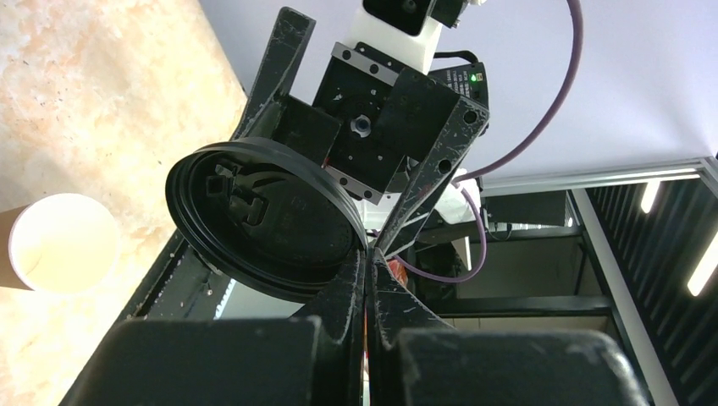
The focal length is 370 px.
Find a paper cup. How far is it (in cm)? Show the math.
Position in the image: (58, 232)
Opposite edges: (59, 194), (59, 293)
Size in pixels = 293 − 194 = 99 px
Real size ≈ 9.0 cm
Distance = focal length × real size / size in pixels = 370 × 9.0 / 99 = 33.6 cm
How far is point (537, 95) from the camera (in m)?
0.739
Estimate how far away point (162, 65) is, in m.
0.542
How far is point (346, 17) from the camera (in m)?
0.688
